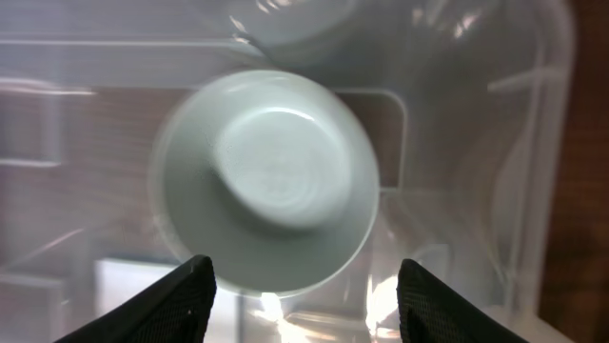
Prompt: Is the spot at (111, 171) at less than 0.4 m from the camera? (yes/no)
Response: Yes

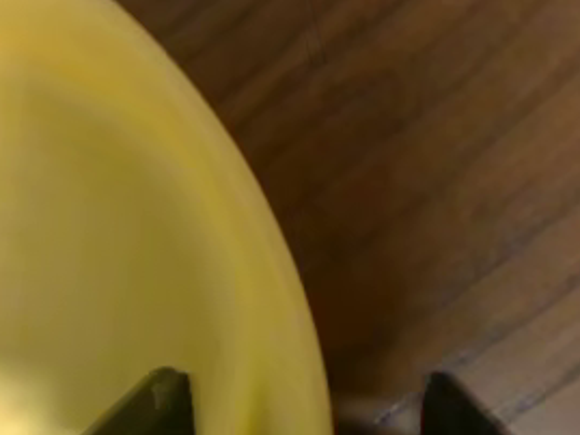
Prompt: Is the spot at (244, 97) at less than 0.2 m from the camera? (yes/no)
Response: Yes

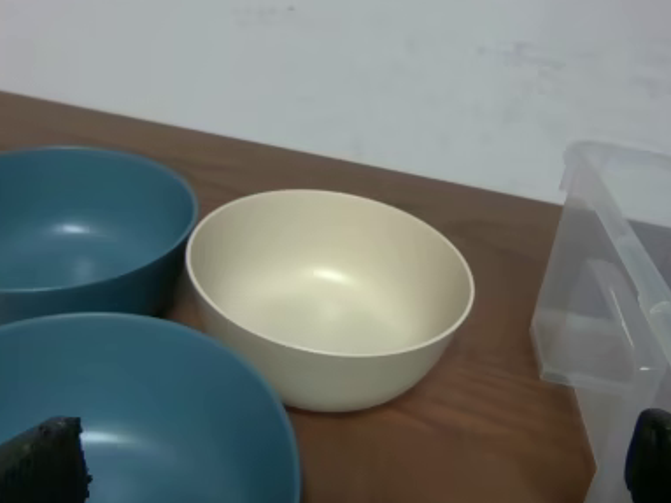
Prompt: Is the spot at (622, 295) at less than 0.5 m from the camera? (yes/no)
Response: Yes

